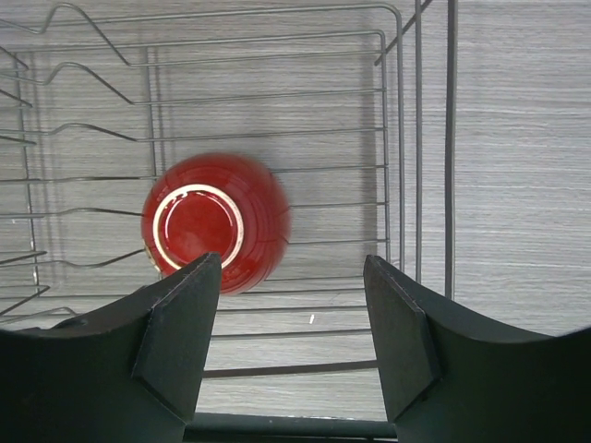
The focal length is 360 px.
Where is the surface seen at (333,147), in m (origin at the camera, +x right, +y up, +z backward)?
(0.032, 0.064, -0.312)

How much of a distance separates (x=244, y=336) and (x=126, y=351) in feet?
0.896

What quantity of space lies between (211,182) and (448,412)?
0.640 feet

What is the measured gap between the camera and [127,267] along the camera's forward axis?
0.326 meters

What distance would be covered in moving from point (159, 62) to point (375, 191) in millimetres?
217

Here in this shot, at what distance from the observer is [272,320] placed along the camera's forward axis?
0.327 metres

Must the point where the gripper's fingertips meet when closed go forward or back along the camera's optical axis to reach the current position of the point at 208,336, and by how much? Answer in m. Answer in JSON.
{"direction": "back", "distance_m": 0.020}

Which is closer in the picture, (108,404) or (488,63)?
(108,404)

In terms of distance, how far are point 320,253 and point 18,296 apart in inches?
11.08

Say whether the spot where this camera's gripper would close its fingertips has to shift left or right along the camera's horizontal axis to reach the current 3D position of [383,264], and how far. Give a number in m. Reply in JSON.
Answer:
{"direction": "right", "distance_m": 0.034}

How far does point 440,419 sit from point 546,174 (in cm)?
31.0

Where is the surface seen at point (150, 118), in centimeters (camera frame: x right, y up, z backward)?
(-12.7, 8.9, -31.2)

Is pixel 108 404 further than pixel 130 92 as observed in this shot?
No

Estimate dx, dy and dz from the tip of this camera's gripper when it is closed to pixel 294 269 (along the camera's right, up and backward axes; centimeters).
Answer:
(0.0, -2.6, -17.3)

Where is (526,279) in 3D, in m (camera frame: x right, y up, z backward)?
(0.204, -0.052, -0.318)

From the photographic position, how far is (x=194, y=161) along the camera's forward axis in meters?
0.249

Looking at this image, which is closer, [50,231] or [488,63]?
[488,63]

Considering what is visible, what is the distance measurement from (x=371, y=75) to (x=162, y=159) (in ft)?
0.639

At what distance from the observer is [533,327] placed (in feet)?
1.055

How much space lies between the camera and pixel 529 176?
310mm

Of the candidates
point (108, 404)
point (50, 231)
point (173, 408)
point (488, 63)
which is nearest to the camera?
point (108, 404)

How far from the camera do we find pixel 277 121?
0.311 meters

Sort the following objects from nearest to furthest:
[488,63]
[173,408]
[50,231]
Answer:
[173,408] → [488,63] → [50,231]

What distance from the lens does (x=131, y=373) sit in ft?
0.233

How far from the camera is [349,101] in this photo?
30.8 centimetres

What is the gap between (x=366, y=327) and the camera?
0.326 m

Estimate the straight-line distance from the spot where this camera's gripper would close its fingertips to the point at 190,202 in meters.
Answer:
0.110
